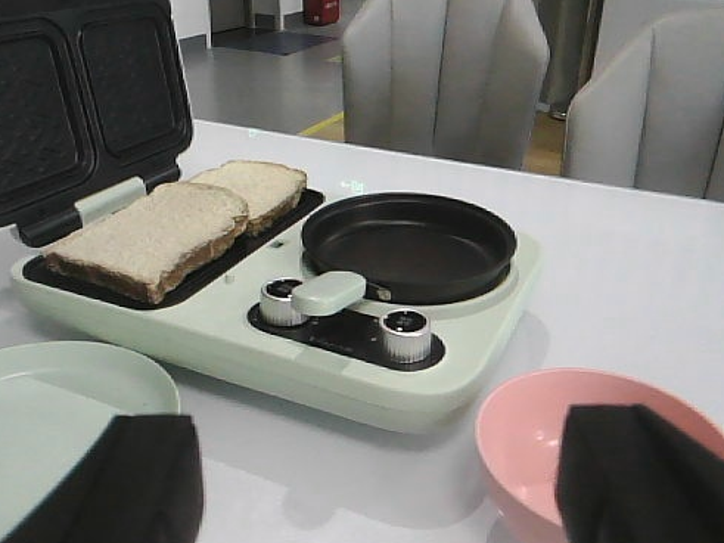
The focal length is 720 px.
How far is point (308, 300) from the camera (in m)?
0.418
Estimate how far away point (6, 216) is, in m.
0.540
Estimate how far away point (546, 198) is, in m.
0.841
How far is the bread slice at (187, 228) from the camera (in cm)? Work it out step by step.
True size ≈ 13.1 cm
Edges: (91, 281), (241, 199)
Size in pixels = sqrt((241 - 91)^2 + (281 - 199)^2) = 171 px
Depth = focal length * true size / size in pixels = 720 * 13.1 / 171 = 55.2 cm
